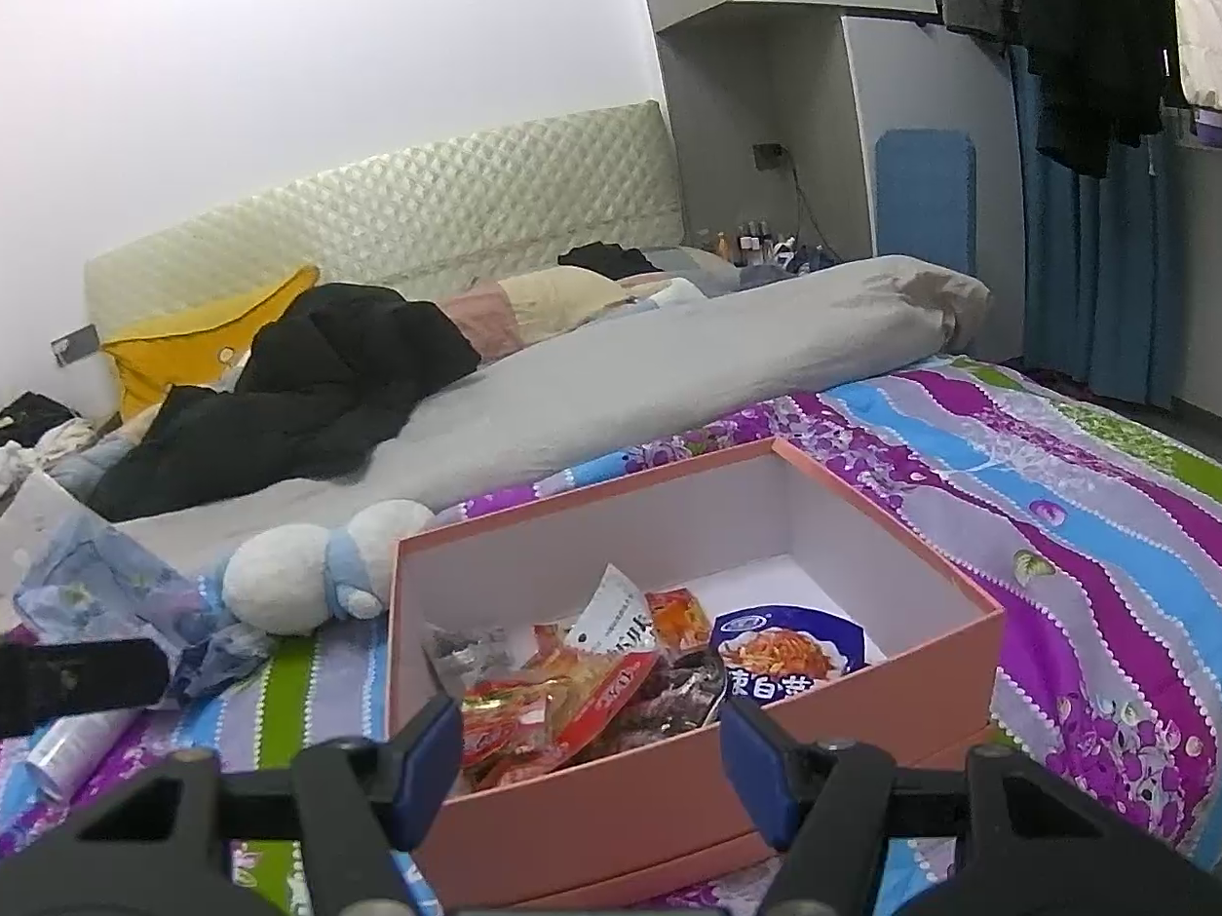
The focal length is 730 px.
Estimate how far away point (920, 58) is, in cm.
162.1
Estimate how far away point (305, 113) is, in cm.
169.4
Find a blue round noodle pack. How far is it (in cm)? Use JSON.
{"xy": [777, 650], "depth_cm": 46.2}
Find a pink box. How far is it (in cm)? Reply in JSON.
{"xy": [750, 527], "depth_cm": 62.6}
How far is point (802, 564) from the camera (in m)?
0.615
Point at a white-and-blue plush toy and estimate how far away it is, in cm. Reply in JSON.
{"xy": [289, 580], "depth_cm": 61.8}
